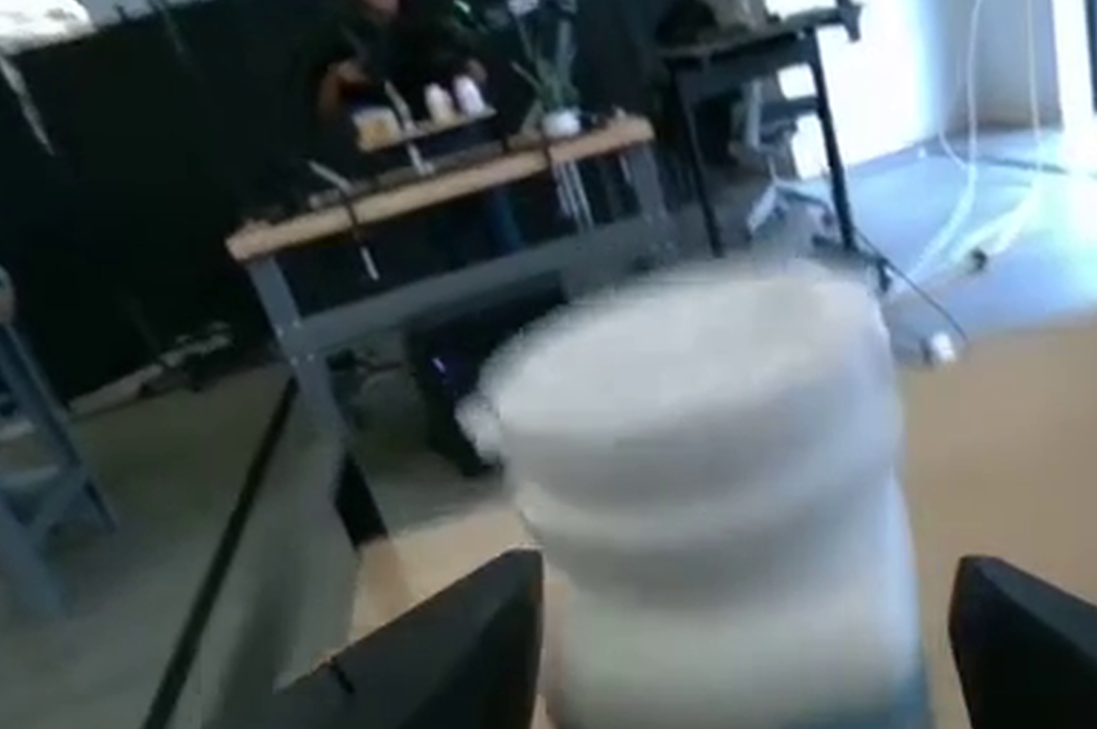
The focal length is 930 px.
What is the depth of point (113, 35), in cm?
297.2
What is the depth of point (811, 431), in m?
0.085
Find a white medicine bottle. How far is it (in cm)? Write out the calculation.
Position in the image: (719, 575)
Opposite edges: (547, 633), (918, 592)
Size in pixels = √((918 - 547)² + (633 - 592)²) = 373 px
Physical size ≈ 3.8 cm
Depth = focal length × physical size / size in pixels = 930 × 3.8 / 373 = 9.5 cm
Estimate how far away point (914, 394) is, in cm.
25.5
